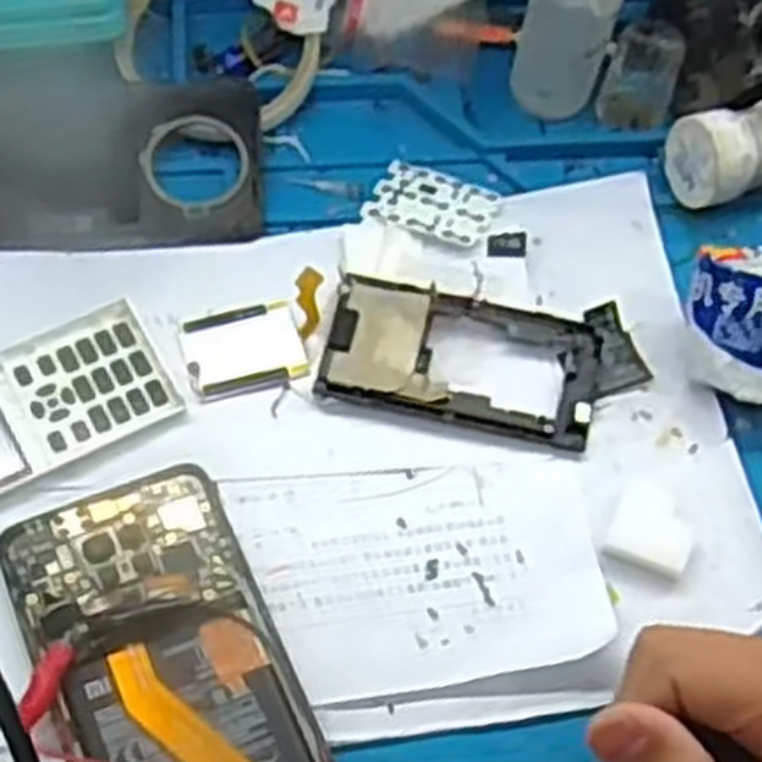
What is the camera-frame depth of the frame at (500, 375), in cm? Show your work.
Edges: (321, 343), (648, 382)
Actual size parallel to the image plane: about 12.4 cm
Size in pixels = sqrt((648 - 321)^2 + (382 - 343)^2) = 329 px
Focal length: about 1150 px
Depth = focal length * actual size / size in pixels = 1150 * 12.4 / 329 = 43.3 cm
